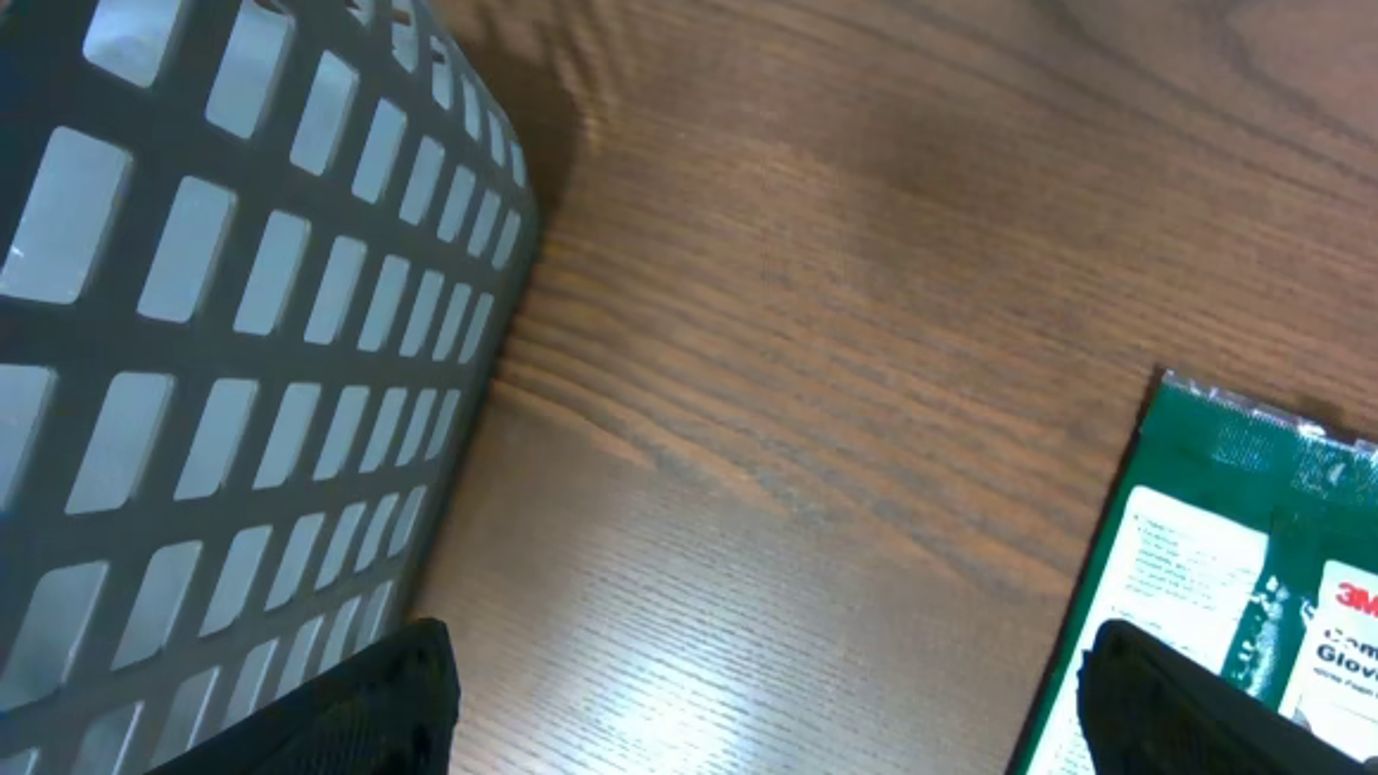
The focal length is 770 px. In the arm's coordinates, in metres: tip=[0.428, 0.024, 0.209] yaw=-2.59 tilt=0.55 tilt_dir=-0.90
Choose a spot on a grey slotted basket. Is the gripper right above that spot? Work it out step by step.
Grey slotted basket: pixel (272, 219)
Spot straight below the gripper: (800, 519)
Gap right in the picture ~ -0.104 m
Gap up in the picture ~ 0.073 m
Picture right, in the arm's axes = (cos(yaw), sin(yaw)) = (cos(-2.59), sin(-2.59)) = (-0.852, -0.524)
Picture up, in the arm's axes = (-sin(yaw), cos(yaw)) = (0.524, -0.852)
Move = gap right * picture right + gap up * picture up = -0.104 * (-0.852, -0.524) + 0.073 * (0.524, -0.852) = (0.127, -0.008) m
Target = tip + move = (0.428, 0.024) + (0.127, -0.008) = (0.555, 0.016) m
Length of the move = sqrt(0.127**2 + (-0.008)**2) = 0.127 m
Lined up (within 0.02 m)? 0.127 >= 0.02, so no
